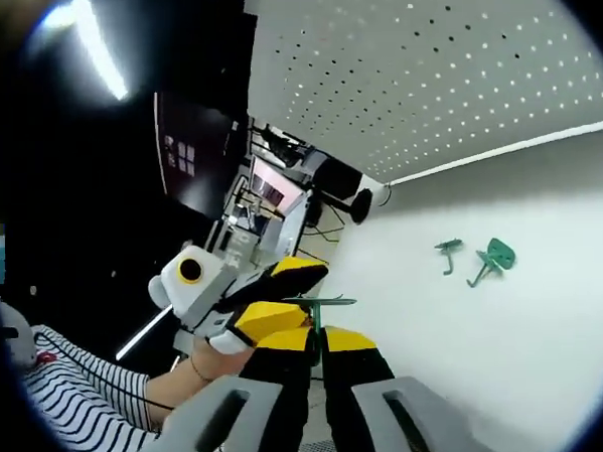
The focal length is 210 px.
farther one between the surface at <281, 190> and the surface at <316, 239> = surface at <316, 239>
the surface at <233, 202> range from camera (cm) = 622.6
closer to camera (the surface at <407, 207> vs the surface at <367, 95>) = surface at <367, 95>
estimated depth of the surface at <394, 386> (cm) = 4.8
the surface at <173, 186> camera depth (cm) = 88.2
